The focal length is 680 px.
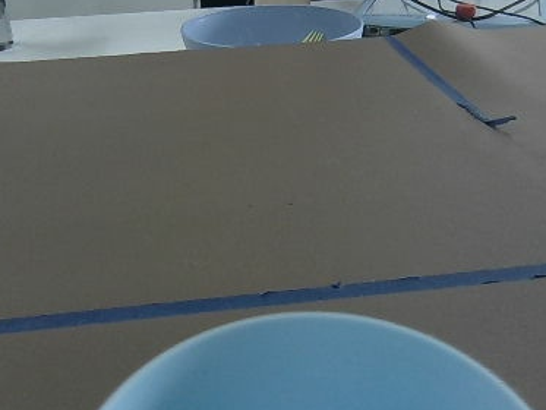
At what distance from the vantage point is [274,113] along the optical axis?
19.03 inches

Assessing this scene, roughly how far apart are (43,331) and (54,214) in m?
0.100

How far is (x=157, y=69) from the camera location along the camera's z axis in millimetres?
586

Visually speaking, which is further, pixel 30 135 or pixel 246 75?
pixel 246 75

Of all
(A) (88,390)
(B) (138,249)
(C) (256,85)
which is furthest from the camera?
(C) (256,85)

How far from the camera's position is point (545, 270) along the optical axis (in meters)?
0.300

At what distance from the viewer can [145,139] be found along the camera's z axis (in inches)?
17.60

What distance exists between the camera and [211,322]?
10.81 inches

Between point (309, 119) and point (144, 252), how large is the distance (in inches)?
7.42

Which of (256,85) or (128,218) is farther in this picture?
(256,85)

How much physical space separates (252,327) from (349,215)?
0.609 ft

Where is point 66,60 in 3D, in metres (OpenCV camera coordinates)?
(-0.187, -0.131, 0.618)

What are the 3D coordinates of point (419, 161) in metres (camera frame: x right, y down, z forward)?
(0.087, -0.026, 0.404)

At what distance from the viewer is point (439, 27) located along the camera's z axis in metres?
0.652

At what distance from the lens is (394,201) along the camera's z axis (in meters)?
0.360

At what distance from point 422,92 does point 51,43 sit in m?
0.753

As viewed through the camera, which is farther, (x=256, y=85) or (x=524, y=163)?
(x=256, y=85)

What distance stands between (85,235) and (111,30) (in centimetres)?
87.9

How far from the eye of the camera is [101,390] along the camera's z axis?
9.55 inches

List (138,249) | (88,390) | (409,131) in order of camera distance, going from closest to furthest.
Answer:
1. (88,390)
2. (138,249)
3. (409,131)

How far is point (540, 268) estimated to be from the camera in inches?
11.85

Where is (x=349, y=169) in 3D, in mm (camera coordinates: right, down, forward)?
(44, -21, 397)

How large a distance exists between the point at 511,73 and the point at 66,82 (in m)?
0.360
